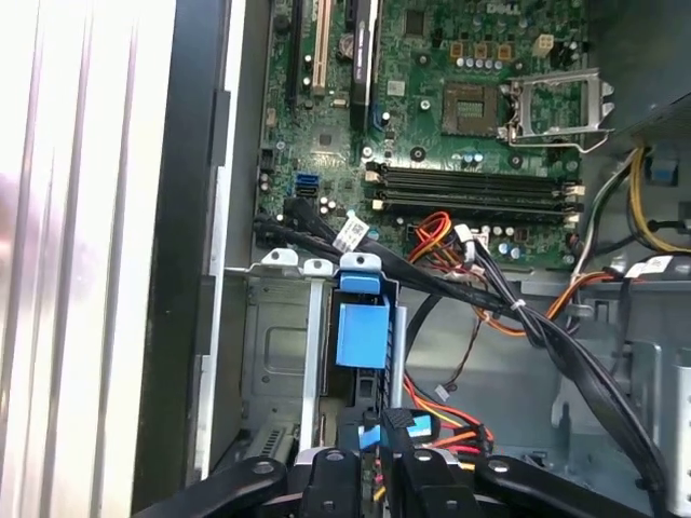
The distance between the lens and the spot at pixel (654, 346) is 0.233 m.
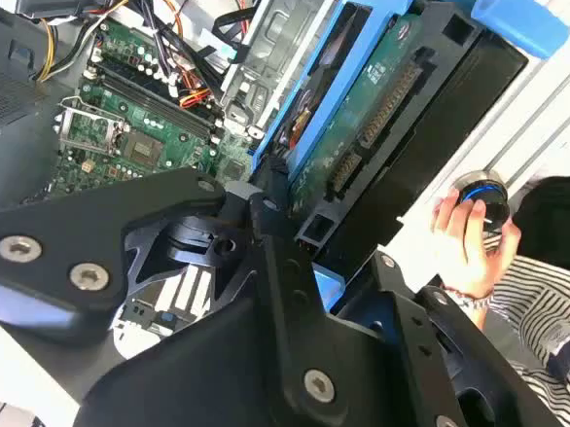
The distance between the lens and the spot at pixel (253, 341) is 0.073 m.
